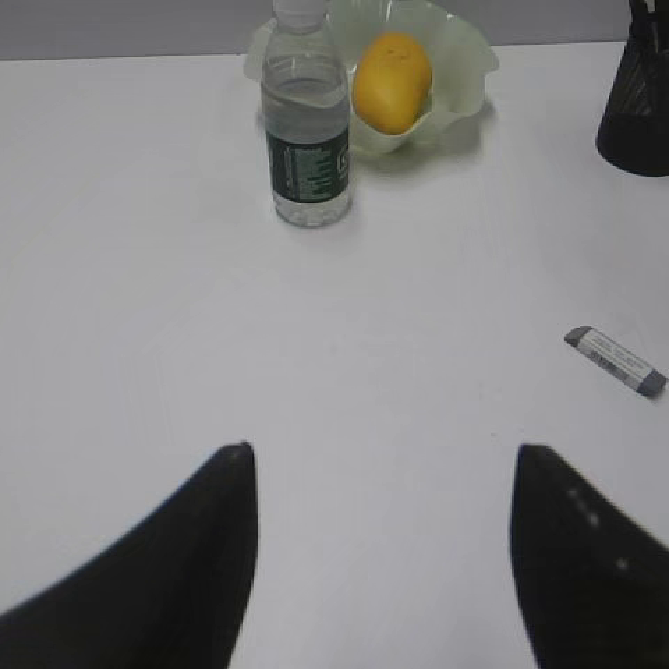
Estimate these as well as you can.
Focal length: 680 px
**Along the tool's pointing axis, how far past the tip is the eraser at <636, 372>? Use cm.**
About 27.7 cm.

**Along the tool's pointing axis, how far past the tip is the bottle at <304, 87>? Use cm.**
About 35.0 cm.

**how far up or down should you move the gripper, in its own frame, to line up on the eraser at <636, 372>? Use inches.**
Down 4.4 in.

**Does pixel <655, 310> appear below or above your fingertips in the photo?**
Above.

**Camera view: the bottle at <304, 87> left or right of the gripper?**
Left.

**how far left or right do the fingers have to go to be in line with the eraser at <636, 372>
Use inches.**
Right 6.2 in.

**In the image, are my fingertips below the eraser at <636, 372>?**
Yes.

